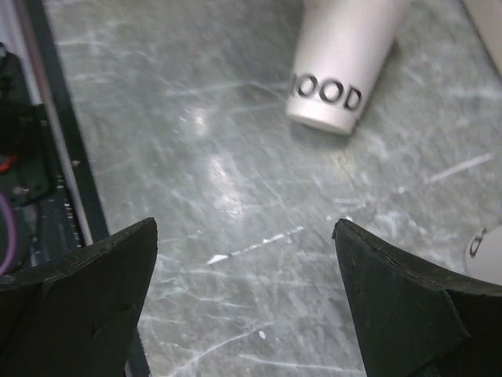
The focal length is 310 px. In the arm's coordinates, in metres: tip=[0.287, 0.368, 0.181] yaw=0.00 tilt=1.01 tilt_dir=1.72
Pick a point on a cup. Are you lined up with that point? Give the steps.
Cup: at (347, 35)
Going straight down, the gripper lands at: (291, 223)
Error right in the picture: about 0.056 m
Error up in the picture: about 0.144 m
Picture right, in the arm's axes = (cos(yaw), sin(yaw)) = (cos(0.00), sin(0.00)) = (1.000, 0.000)
Picture up, in the arm's axes = (-sin(yaw), cos(yaw)) = (0.000, 1.000)
Move = error right * picture right + error up * picture up = 0.056 * (1.000, 0.000) + 0.144 * (0.000, 1.000) = (0.056, 0.144) m
Target = tip + move = (0.287, 0.368) + (0.056, 0.144) = (0.343, 0.512) m
Length of the move = sqrt(0.056^2 + 0.144^2) = 0.155 m
Lined up (within 0.02 m)? 0.155 >= 0.02, so no
